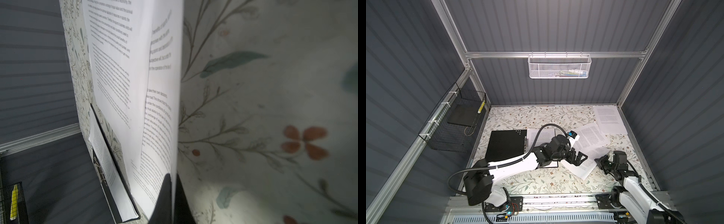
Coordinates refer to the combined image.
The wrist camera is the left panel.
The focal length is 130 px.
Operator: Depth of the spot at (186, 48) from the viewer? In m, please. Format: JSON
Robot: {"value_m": 0.082}
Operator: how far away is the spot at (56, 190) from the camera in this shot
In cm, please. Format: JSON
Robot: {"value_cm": 66.1}
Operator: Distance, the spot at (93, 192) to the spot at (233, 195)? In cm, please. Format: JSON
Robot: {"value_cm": 89.8}
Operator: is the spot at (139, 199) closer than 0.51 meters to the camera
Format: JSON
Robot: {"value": true}
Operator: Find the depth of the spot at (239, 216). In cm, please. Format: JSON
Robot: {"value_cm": 8.3}
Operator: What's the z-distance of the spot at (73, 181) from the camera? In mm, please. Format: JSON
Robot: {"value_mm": 706}
